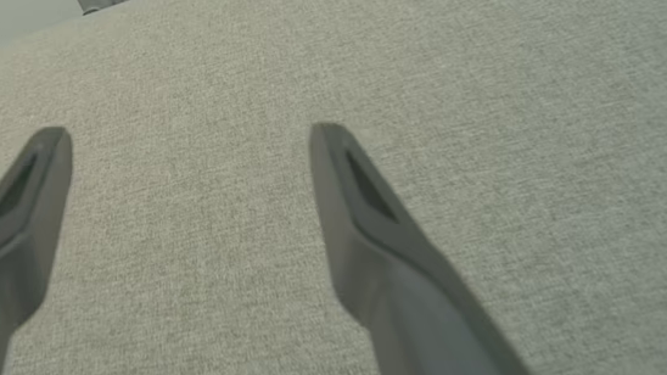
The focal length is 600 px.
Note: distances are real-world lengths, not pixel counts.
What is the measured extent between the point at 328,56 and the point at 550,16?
100 millimetres

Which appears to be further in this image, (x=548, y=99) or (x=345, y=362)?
(x=548, y=99)

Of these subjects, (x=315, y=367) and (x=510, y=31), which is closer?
(x=315, y=367)

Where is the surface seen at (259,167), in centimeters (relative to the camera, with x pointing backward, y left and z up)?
(-25.7, 3.1, 0.8)

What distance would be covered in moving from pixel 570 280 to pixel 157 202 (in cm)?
15.0

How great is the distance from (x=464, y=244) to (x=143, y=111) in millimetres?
164

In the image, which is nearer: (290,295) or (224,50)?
(290,295)

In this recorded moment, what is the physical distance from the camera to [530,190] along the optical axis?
0.772 ft

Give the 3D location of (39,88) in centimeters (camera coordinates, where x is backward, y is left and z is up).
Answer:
(-32.9, 17.4, 5.7)

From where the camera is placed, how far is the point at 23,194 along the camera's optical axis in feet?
0.276

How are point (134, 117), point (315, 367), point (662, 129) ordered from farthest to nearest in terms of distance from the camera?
point (134, 117) → point (662, 129) → point (315, 367)

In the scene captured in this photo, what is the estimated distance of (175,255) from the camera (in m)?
0.234

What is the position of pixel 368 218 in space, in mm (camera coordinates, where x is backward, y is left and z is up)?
(-92, -5, -4)

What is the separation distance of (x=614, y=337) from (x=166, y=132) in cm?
18.7

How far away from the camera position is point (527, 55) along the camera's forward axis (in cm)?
28.1

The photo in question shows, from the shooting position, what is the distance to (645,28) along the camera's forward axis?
283 millimetres

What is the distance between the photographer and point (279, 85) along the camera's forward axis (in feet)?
0.955

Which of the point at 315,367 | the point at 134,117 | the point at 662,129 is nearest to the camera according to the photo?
the point at 315,367

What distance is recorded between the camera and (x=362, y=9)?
1.072ft

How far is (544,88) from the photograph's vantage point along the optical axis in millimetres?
267

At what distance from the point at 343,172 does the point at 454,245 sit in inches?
5.17

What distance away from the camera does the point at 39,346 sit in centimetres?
21.4
